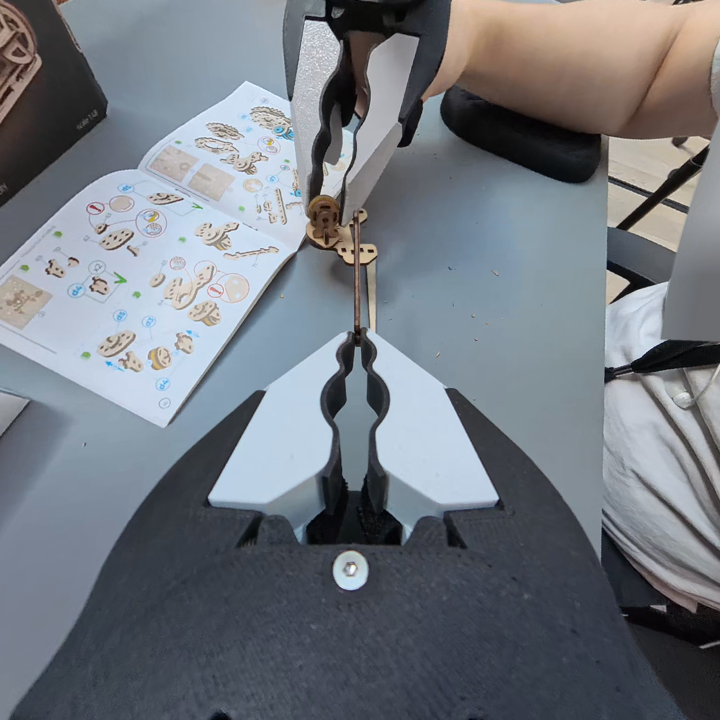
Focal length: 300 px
A string stretched from the spot at pixel column 554, row 441 to the spot at pixel column 36, row 72 would measure 42.9 cm.
The range from the camera to the spot at pixel column 28, row 176 is 21.5 cm.
A string stretched from the spot at pixel column 249, row 41 to the spot at pixel column 415, row 220 would measure 27.2 cm.
A straight line from the spot at pixel column 28, row 176 to the spot at pixel column 471, row 15 would be 36.4 cm long.
From the look of it, the spot at pixel column 471, row 15 is 25.0 cm from the camera.
In this image, the depth of the spot at pixel column 36, row 72 is roughly 19.7 cm.
In camera coordinates, the spot at pixel column 554, row 441 has a depth of 21.8 cm.
The spot at pixel column 388, row 237 appears at a camera distance of 25.7 cm.
